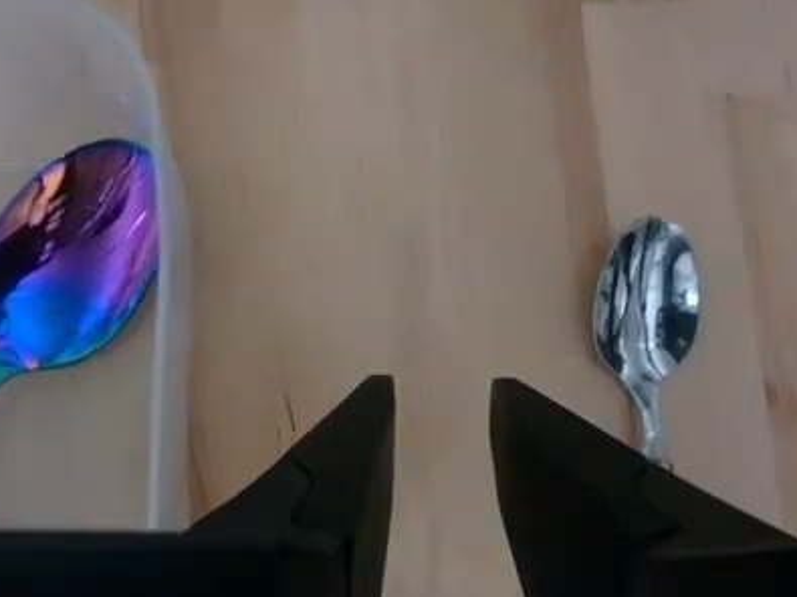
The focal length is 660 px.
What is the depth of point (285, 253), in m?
0.20
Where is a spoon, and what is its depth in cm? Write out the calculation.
Location: (650, 293)
Opposite edges: (594, 330), (688, 348)
Apparent span = √((688 - 594)² + (348 - 330)²) = 96 px
Actual span ≈ 3.0 cm
Depth = focal length × actual span / apparent span = 660 × 3.0 / 96 = 20.6 cm
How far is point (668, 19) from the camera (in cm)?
22.1
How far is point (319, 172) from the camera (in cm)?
20.0
